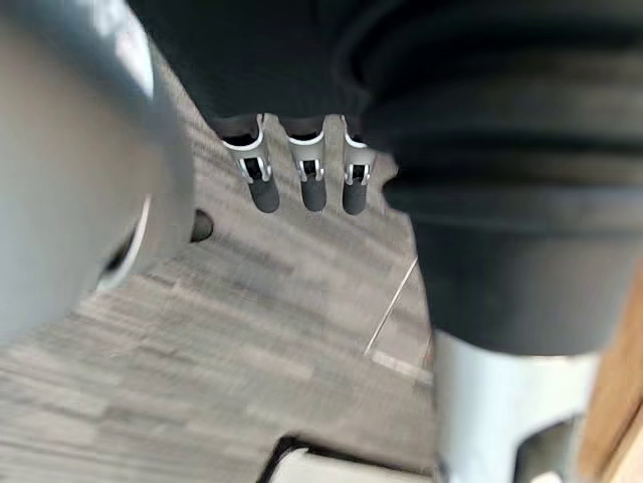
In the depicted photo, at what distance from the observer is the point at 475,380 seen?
66 mm

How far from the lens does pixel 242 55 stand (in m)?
0.072

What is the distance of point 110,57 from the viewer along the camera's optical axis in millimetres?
138

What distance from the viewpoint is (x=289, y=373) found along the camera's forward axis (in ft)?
2.340

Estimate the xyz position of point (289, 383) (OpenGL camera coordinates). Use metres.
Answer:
(-0.095, -0.313, -0.718)

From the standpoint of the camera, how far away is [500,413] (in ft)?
0.213

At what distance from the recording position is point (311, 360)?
2.383ft

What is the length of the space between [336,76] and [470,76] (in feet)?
0.109

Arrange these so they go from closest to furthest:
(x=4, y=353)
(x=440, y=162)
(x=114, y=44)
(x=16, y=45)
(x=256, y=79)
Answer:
(x=440, y=162) < (x=256, y=79) < (x=16, y=45) < (x=114, y=44) < (x=4, y=353)

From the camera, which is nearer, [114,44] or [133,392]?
[114,44]

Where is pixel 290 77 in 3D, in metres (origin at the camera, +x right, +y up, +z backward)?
(-0.010, 0.043, -0.076)

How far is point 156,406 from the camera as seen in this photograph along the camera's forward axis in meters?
0.623

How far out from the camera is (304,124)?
0.127 metres

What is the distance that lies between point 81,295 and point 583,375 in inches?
8.17

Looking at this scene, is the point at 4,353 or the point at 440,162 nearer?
the point at 440,162

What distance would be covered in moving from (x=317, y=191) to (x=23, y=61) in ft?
0.450

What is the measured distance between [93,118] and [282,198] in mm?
516

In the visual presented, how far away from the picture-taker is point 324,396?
0.755m

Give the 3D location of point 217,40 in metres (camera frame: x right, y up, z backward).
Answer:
(-0.025, 0.047, -0.069)

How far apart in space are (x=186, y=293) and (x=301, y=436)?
45.7 centimetres

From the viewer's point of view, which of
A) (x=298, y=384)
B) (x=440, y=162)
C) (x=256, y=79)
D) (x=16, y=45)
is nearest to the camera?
(x=440, y=162)

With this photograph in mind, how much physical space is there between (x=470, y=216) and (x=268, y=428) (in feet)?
2.648
